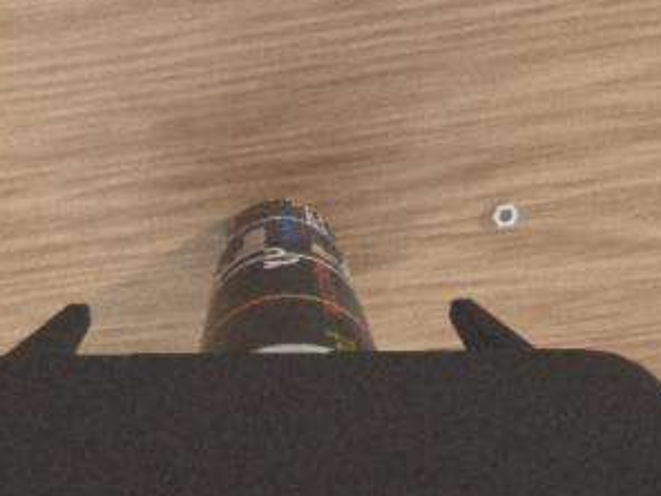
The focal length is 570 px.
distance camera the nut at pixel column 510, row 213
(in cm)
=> 26.5 centimetres
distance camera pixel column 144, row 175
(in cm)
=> 24.2 centimetres
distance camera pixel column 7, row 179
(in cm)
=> 23.5 centimetres
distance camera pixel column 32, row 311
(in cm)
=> 25.7 centimetres
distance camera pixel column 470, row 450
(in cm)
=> 5.3 centimetres
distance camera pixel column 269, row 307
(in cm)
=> 15.0 centimetres
